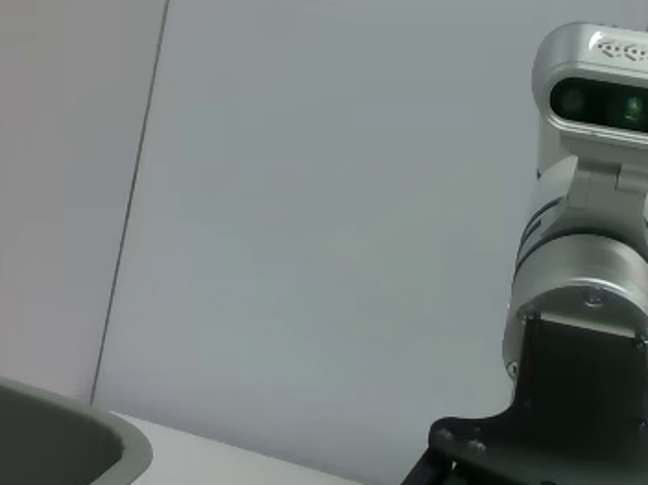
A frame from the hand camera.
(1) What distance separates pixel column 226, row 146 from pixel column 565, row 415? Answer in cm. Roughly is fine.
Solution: 59 cm
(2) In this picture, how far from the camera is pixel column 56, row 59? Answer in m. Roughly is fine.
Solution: 0.77 m
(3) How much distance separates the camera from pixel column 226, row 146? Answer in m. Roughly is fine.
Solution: 0.93 m
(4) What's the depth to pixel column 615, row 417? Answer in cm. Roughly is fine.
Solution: 37 cm
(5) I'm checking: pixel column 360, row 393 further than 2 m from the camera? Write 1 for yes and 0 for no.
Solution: 0
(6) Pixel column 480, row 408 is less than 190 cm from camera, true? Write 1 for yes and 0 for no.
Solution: 1
